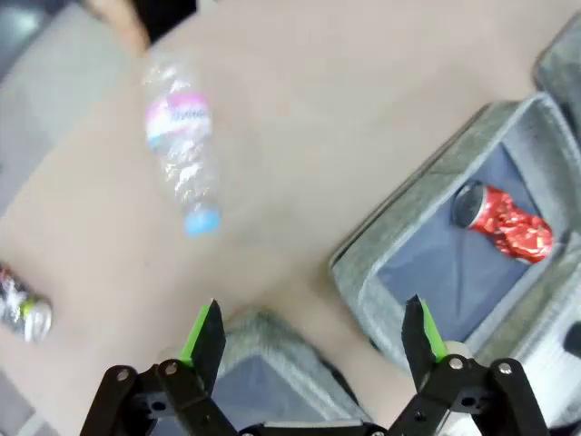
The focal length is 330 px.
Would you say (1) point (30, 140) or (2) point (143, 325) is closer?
(2) point (143, 325)

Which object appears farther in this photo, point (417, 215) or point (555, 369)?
point (555, 369)

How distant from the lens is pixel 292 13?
29.6 cm

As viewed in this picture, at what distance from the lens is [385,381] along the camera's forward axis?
340 millimetres

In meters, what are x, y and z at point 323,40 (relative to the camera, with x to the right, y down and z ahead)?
(0.029, -0.187, 0.301)

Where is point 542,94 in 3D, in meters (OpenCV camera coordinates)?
(0.243, -0.125, 0.240)

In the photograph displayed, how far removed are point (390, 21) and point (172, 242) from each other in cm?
33.0

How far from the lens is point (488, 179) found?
32.0 centimetres

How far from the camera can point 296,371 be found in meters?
0.25

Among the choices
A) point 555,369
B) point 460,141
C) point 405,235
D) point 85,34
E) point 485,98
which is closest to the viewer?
point 405,235

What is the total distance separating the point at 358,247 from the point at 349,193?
0.189ft

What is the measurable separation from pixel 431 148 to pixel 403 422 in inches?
11.88

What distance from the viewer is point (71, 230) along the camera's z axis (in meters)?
0.30

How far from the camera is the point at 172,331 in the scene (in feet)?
1.03

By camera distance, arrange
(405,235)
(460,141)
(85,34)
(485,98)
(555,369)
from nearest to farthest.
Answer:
(405,235) < (460,141) < (485,98) < (555,369) < (85,34)

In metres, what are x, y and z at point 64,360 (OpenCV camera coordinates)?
(-0.285, 0.169, 0.308)

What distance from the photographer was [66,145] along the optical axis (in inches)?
11.38

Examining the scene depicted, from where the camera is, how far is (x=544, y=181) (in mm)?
319

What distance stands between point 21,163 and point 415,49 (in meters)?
1.59

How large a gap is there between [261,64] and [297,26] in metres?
0.06

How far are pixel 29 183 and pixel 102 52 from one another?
1.19 metres

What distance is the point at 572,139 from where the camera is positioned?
24.8cm
